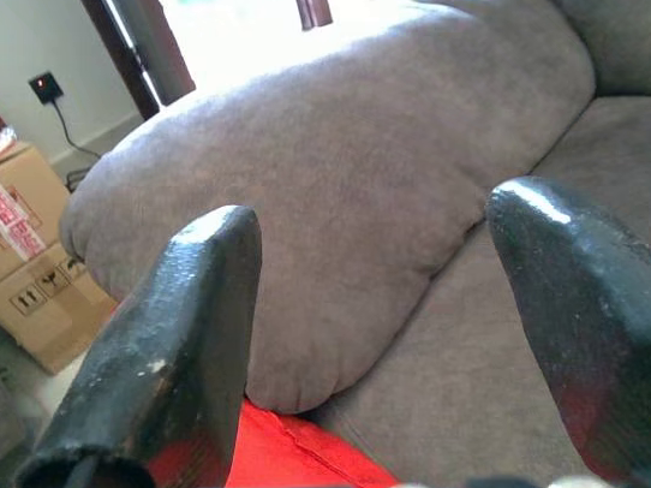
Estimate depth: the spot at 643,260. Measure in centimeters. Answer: 6.3 cm.
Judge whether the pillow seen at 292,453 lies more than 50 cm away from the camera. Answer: No.
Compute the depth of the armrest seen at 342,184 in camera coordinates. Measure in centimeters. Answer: 35.1 cm.
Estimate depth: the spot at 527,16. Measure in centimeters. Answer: 52.9 cm.
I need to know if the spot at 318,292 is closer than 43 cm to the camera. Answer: Yes.
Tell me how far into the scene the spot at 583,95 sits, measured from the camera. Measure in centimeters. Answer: 53.3 cm.
